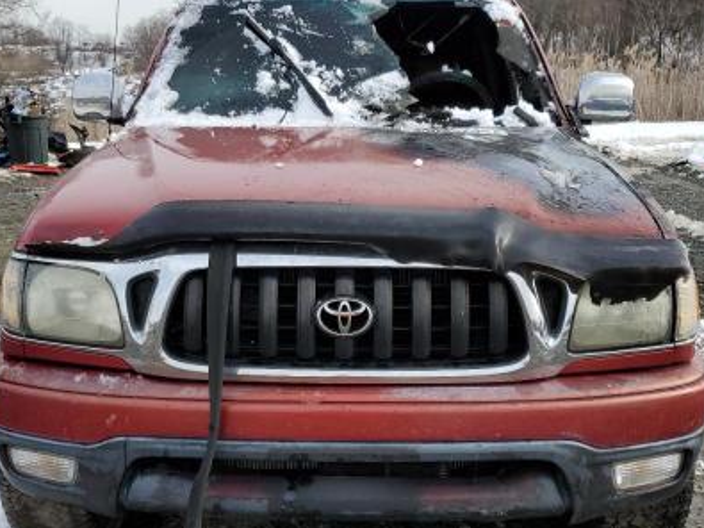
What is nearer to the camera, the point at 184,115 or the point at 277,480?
the point at 277,480

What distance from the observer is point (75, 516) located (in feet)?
7.22

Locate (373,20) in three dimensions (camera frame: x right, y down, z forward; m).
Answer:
(0.09, -1.03, 3.49)

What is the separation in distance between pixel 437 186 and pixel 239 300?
2.03 feet

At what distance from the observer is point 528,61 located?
143 inches

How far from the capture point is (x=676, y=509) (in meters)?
2.22

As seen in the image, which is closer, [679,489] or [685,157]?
[679,489]

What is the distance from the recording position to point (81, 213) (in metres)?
2.03

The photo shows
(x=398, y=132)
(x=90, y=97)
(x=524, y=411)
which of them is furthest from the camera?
(x=90, y=97)

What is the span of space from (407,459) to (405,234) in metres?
0.51

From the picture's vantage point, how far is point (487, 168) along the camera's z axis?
2359mm

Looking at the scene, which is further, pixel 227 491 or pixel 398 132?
pixel 398 132

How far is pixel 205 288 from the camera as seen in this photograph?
188cm

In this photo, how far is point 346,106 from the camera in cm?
314

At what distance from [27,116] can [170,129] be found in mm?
10869

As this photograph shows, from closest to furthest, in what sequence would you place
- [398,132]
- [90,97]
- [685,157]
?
1. [398,132]
2. [90,97]
3. [685,157]

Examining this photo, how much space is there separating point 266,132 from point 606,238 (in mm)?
1316

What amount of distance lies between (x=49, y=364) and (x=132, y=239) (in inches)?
16.2

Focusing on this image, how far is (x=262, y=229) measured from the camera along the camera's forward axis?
1834mm

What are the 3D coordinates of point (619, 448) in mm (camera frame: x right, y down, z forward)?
(635, 439, 1886)

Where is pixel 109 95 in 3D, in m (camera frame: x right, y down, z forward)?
(-1.15, -0.80, 3.86)

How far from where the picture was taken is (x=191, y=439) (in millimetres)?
1824

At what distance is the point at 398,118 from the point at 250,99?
0.58m
